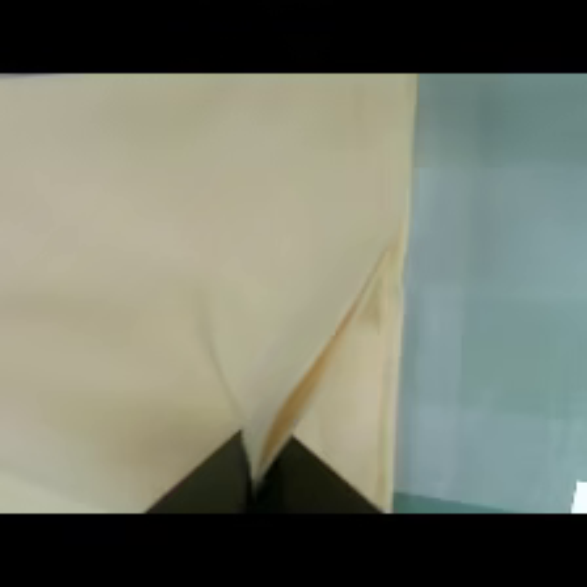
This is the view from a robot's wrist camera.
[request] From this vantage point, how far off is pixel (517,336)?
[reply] 19.8 centimetres
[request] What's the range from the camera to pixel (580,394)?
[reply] 19.8 centimetres
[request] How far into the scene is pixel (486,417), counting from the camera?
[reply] 21.4 centimetres
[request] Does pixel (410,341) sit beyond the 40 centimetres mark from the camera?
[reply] nope
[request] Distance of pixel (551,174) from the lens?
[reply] 17.4 centimetres
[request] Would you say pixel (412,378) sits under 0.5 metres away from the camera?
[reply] yep
